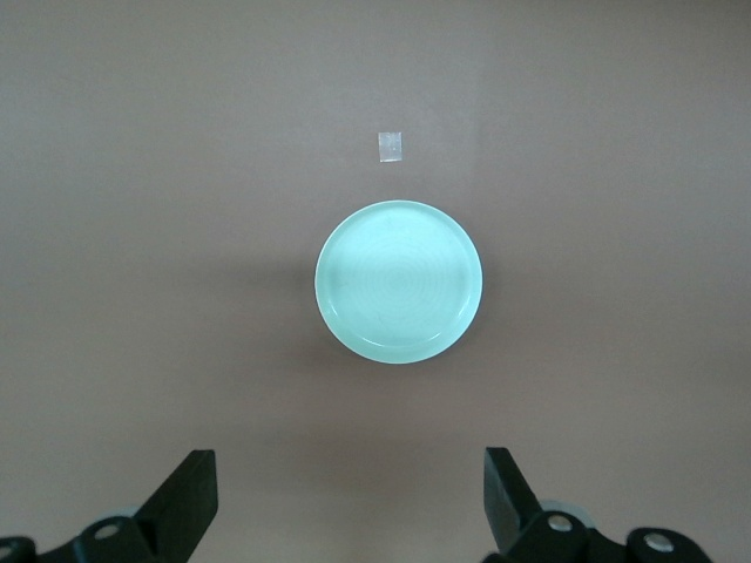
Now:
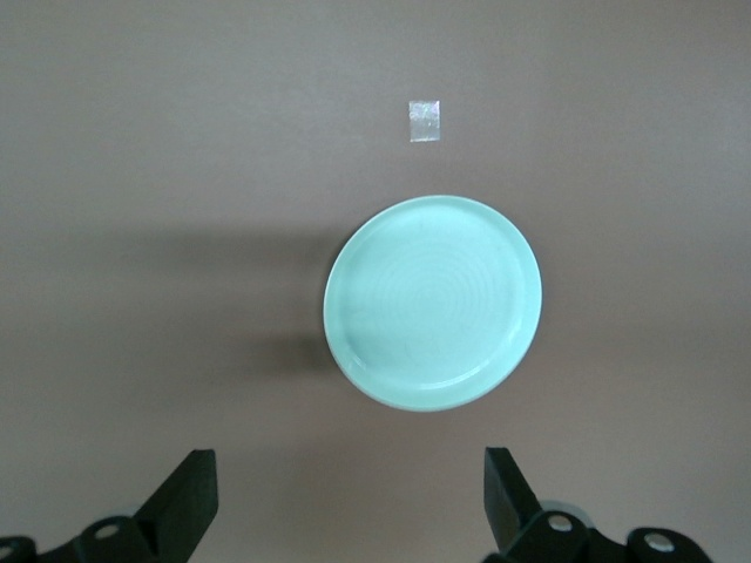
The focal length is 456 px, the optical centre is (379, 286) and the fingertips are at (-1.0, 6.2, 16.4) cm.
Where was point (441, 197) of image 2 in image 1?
[402, 202]
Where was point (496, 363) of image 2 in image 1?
[452, 329]
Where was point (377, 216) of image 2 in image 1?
[354, 214]
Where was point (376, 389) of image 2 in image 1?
[358, 346]
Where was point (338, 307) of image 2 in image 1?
[328, 281]
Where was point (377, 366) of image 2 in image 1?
[359, 329]
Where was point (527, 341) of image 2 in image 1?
[473, 312]
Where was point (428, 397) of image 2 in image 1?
[400, 353]
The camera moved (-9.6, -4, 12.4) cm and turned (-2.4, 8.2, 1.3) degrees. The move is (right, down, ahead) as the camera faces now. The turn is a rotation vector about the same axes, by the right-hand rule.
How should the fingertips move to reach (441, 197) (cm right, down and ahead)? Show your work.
Same point in image 1: (402, 202)
Lens distortion: small
With the camera's turn undone = (402, 202) rotated by (2.4, -8.2, -1.3) degrees = (334, 182)
Shift in x = 334 - 441 = -107 px
Pixels from centre = 334 - 379 = -45 px
Depth = (focal length * move right - pixels from centre * move ahead) / shift = (456 * (-9.6) - (-45) * 12.4) / (-107) = (-4377.6 - (-558)) / (-107) = -3819.6 / (-107) = 35.7 cm
Right of the camera = (x - centre x) * depth / focal length = (441 - 379) * 35.7 / 456 = 4.9 cm
Down from the camera = (y - centre y) * depth / focal length = (197 - 286) * 35.7 / 456 = -7.0 cm
Offset = (right, down, depth) - fingertips = (4.9, -7.0, 35.7) - (-1.0, 6.2, 16.4) = (5.9, -13.2, 19.3) cm
If I closed now, would that point be between the fingertips? no
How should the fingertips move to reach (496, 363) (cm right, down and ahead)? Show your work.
Same point in image 1: (452, 329)
Lens distortion: small
With the camera's turn undone = (452, 329) rotated by (2.4, -8.2, -1.3) degrees = (387, 308)
Shift in x = 387 - 496 = -109 px
Pixels from centre = 387 - 379 = 8 px
Depth = (focal length * move right - pixels from centre * move ahead) / shift = (456 * (-9.6) - 8 * 12.4) / (-109) = (-4377.6 - 99.2) / (-109) = -4476.8 / (-109) = 41.1 cm
Right of the camera = (x - centre x) * depth / focal length = (496 - 379) * 41.1 / 456 = 10.5 cm
Down from the camera = (y - centre y) * depth / focal length = (363 - 286) * 41.1 / 456 = 6.9 cm
Offset = (right, down, depth) - fingertips = (10.5, 6.9, 41.1) - (-1.0, 6.2, 16.4) = (11.5, 0.7, 24.7) cm
If I closed now, would that point be between the fingertips? no
